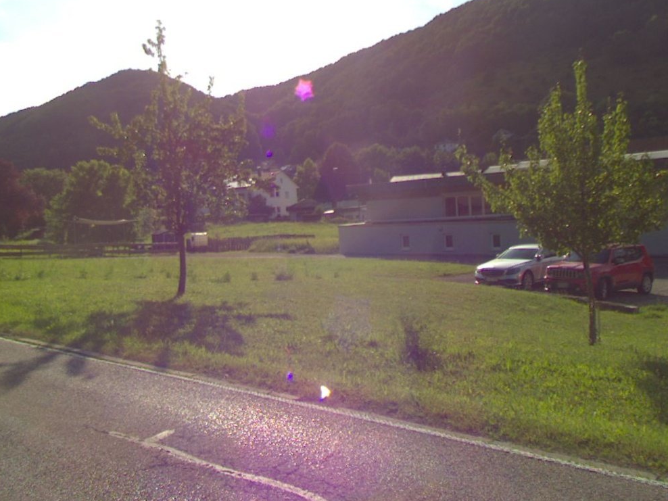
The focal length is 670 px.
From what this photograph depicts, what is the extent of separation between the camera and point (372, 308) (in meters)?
15.6

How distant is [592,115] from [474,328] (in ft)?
13.9

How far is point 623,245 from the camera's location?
37.1 feet

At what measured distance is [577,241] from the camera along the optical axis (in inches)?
449

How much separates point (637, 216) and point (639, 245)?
54 cm

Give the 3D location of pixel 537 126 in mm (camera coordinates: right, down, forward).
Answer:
(3450, -2068, 11812)

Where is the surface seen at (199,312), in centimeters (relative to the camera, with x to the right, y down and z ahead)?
(-263, 117, 1307)

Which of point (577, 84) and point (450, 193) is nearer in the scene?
point (577, 84)

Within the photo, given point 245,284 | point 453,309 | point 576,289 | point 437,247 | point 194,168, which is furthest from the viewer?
point 437,247

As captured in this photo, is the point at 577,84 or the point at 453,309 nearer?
the point at 577,84

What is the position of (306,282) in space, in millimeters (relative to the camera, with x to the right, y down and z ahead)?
(-964, 1047, 22994)

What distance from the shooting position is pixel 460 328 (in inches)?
514

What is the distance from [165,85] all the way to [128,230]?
5313cm

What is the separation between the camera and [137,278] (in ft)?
81.9

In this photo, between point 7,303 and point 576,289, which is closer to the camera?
point 7,303

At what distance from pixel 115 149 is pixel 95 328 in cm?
751

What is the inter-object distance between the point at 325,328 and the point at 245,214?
8607 mm

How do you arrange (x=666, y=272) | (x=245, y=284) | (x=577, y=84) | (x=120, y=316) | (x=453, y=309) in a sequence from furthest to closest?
1. (x=666, y=272)
2. (x=245, y=284)
3. (x=453, y=309)
4. (x=120, y=316)
5. (x=577, y=84)

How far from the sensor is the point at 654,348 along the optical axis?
42.3ft

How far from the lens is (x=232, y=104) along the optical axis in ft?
54.4

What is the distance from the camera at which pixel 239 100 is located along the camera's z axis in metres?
18.1

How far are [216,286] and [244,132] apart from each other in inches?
248

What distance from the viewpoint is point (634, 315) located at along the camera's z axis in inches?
738
